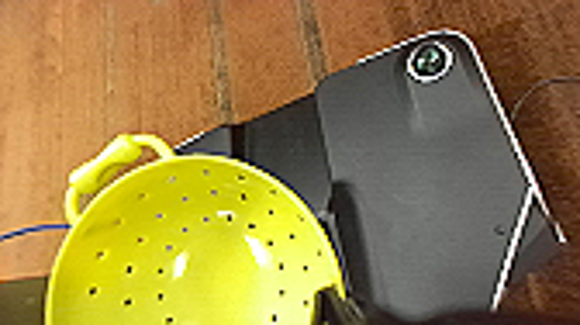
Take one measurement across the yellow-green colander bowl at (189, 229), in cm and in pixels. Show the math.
Actual size: about 11.8 cm
Edge pixels: (70, 229), (322, 229)
Apparent size = 322 - 70 = 252 px
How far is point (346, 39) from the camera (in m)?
0.804
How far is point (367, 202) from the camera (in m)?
0.431
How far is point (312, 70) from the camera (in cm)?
84.3
